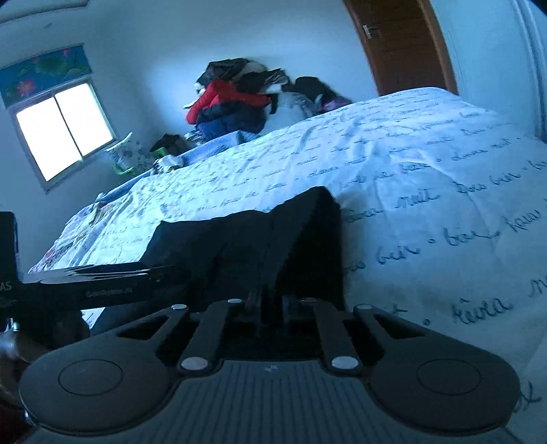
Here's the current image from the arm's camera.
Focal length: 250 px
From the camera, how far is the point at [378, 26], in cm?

157.5 cm.

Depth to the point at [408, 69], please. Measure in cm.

174.1 cm.

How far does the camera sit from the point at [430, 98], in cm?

43.9 cm.

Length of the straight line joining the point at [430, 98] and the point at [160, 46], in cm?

292.9 cm.

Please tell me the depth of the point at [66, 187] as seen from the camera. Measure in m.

1.825 m.

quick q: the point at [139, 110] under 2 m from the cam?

No.

